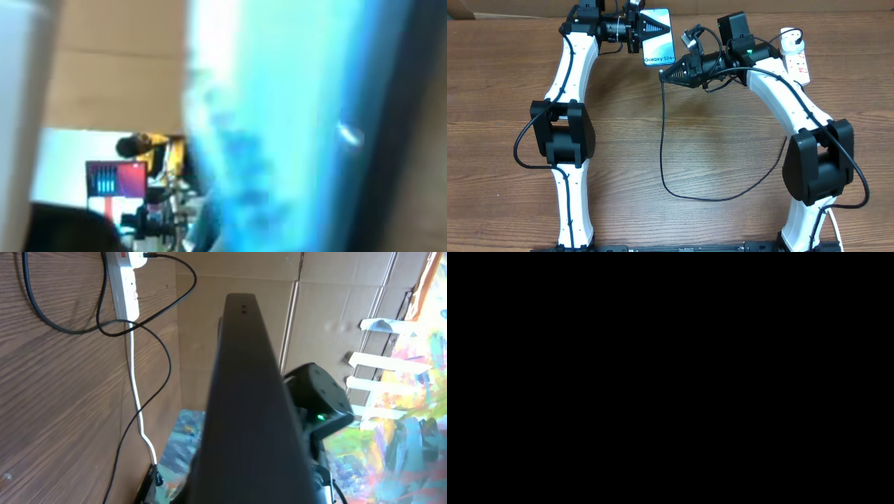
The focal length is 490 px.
Query: Is the camera more than 30 centimeters away from the surface at column 409, row 209?
a. Yes
b. No
Result: a.
Query: Distance from camera: which is greater, the surface at column 102, row 105 or the surface at column 14, row 191?
a. the surface at column 14, row 191
b. the surface at column 102, row 105
Result: b.
Query: From the camera, how far is the surface at column 2, row 127?
a. 28 centimeters
b. 7 centimeters
c. 14 centimeters
Result: a.
Query: Which one is closer to the lens, the surface at column 56, row 96 or the surface at column 66, row 146, in this image?
a. the surface at column 66, row 146
b. the surface at column 56, row 96
Result: b.
Query: The surface at column 56, row 96 is how far from the surface at column 2, row 127?
a. 129 centimeters
b. 62 centimeters
c. 90 centimeters
Result: b.
Query: In the actual world, the surface at column 409, row 209 is how far from the surface at column 102, row 105?
a. 94 centimeters
b. 60 centimeters
c. 226 centimeters
d. 146 centimeters
Result: b.
